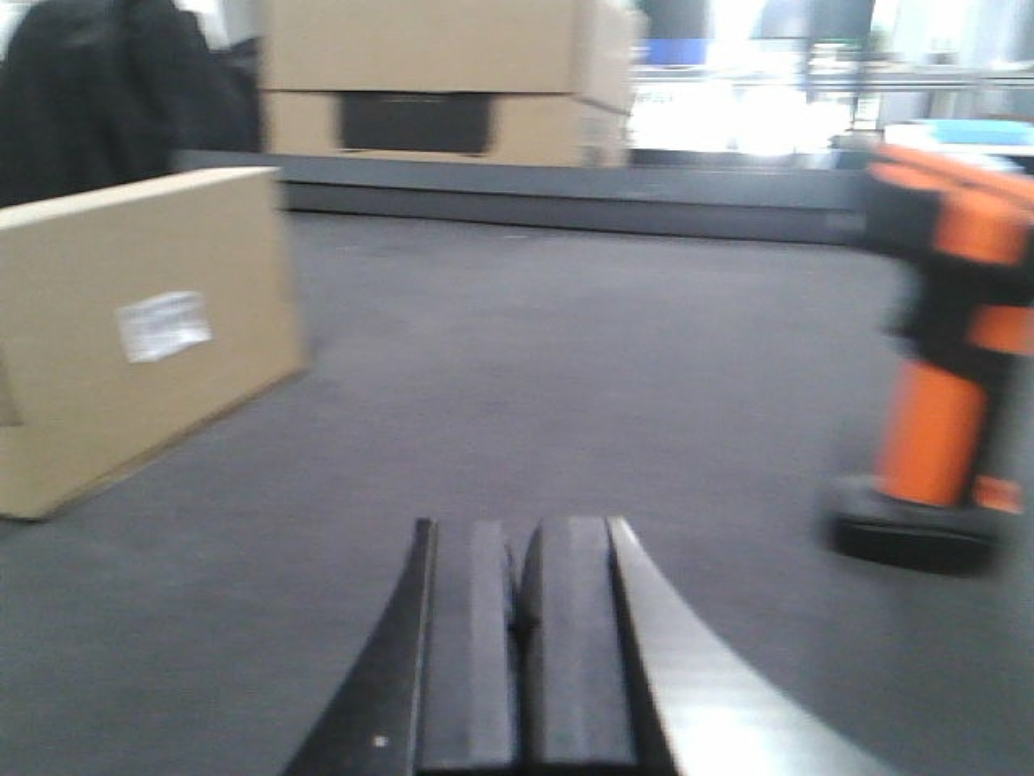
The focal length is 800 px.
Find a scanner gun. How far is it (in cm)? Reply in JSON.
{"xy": [947, 364], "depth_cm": 33.0}
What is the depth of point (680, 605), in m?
0.094
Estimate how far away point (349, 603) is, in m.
0.360
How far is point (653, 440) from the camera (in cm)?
49.3
